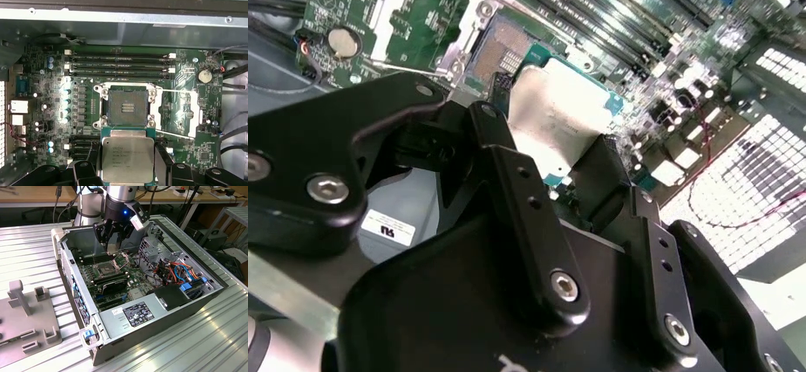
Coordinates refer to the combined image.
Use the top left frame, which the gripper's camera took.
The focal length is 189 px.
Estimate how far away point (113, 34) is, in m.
0.23
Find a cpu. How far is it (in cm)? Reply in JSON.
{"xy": [127, 155], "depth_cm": 15.0}
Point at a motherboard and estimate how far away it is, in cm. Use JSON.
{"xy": [181, 128], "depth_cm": 28.8}
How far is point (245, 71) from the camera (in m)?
0.29
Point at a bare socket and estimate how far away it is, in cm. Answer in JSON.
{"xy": [128, 106], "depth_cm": 28.2}
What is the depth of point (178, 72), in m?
0.28
